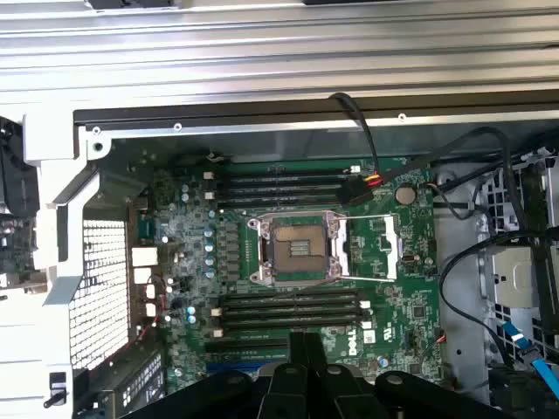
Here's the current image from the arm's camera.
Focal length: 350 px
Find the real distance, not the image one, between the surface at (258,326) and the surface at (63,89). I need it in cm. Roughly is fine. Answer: Estimated: 34 cm.
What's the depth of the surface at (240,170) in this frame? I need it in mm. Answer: 359 mm, roughly.
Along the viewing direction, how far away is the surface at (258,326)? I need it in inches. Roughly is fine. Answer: It's about 14 in away.
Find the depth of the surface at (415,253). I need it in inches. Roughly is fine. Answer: 14 in from the camera.
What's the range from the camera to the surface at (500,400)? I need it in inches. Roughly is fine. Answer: Depth: 12 in.
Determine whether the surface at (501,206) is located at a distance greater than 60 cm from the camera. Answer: No.
